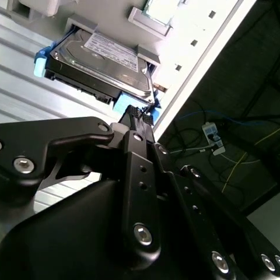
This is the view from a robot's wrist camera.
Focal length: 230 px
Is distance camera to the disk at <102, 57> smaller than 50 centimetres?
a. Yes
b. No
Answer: a
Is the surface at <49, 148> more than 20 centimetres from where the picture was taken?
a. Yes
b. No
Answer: b
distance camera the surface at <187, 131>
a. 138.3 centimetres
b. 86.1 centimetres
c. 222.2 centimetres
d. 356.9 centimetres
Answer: a
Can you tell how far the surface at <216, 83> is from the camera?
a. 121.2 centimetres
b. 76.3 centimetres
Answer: a
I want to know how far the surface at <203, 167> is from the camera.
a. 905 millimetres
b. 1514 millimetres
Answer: b
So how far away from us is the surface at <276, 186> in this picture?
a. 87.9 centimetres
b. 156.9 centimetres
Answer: b
